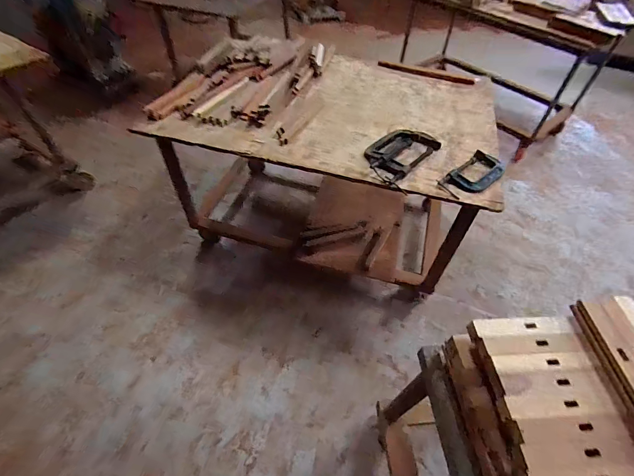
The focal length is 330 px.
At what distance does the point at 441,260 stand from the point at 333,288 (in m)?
0.57

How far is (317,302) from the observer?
1578 millimetres

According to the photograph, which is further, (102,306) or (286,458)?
(102,306)

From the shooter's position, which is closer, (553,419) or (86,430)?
(553,419)

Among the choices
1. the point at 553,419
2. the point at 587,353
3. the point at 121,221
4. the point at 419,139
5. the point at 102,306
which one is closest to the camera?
the point at 553,419

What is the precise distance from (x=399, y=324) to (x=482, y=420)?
38.75 inches

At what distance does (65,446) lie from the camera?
1.17 m

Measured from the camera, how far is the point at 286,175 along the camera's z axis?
86.37 inches

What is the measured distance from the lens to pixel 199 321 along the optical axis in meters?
1.51

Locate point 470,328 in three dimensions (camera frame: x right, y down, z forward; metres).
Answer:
(0.266, 0.157, 0.564)

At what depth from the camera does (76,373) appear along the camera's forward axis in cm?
133.6

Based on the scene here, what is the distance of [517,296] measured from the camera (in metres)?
1.63

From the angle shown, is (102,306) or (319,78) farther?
(102,306)

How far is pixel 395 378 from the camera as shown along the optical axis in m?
1.33

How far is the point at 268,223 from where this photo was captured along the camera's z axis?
1.84 metres

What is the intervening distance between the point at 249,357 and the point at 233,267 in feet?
1.70

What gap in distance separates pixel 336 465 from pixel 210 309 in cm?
84.3

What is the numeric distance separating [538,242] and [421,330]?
3.229 feet

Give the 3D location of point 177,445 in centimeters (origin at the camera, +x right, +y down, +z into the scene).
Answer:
(-50.4, 74.7, 117.3)

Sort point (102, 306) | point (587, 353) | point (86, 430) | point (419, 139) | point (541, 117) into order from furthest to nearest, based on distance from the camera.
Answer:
point (541, 117), point (102, 306), point (86, 430), point (419, 139), point (587, 353)

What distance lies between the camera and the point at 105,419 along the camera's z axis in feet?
4.02

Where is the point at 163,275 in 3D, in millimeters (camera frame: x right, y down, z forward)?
(-771, 187, 1640)

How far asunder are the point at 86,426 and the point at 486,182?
1.65 meters
